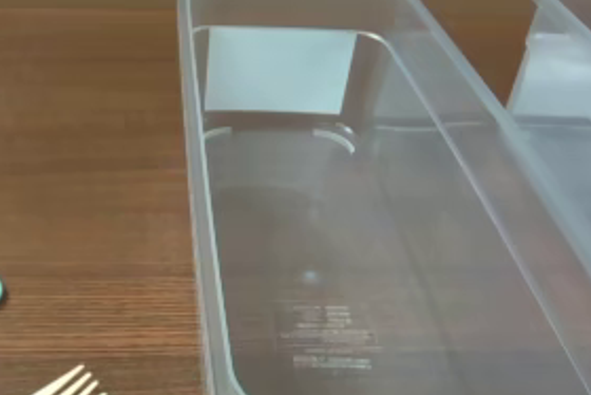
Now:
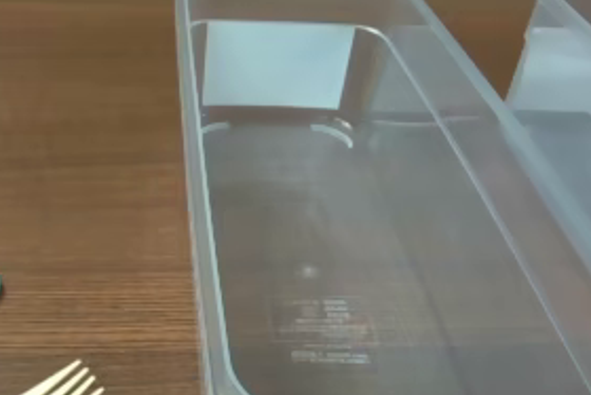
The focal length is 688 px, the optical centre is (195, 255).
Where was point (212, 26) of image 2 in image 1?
[214, 32]
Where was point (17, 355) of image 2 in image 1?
[21, 360]
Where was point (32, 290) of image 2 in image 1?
[36, 295]
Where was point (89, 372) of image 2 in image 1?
[92, 377]
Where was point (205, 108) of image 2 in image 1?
[207, 113]
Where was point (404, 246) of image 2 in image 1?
[405, 251]
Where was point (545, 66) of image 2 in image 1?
[546, 72]
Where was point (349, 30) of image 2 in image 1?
[351, 36]
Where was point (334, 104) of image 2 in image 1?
[336, 109]
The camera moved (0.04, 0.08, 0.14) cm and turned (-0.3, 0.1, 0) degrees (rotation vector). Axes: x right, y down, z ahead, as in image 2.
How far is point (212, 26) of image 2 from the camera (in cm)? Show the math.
Same point in image 1: (214, 32)
Lens distortion: small
Corrected for the turn = (214, 32) rotated by (0.3, -0.1, 0) degrees = (213, 28)
Disparity in y = 28 - 26 = 2 px, too small to triangulate
Depth: about 40.3 cm
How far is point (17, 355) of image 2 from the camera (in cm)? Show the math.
Same point in image 1: (21, 360)
Lens distortion: small
Corrected for the turn = (21, 360) rotated by (0.3, -0.1, 0) degrees = (20, 356)
Disparity in x = 20 - 17 = 3 px, too small to triangulate
Depth: about 29.5 cm
